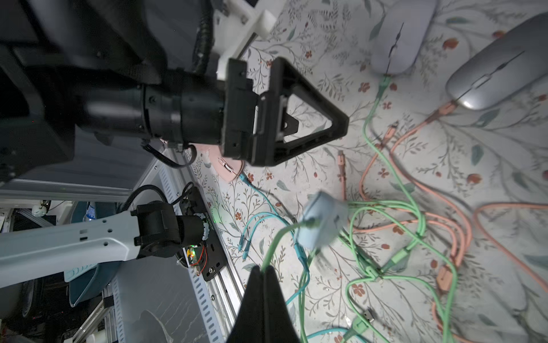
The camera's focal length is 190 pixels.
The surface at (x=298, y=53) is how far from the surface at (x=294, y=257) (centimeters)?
About 35.7 cm.
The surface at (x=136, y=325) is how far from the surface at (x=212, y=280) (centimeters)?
About 32.9 cm.
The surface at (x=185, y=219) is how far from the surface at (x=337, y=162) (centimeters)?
About 31.8 cm.
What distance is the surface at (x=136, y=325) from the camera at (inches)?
It's 20.9 in away.
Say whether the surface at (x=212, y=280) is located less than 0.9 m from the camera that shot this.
Yes.
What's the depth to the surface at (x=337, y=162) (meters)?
Looks like 0.307 m.
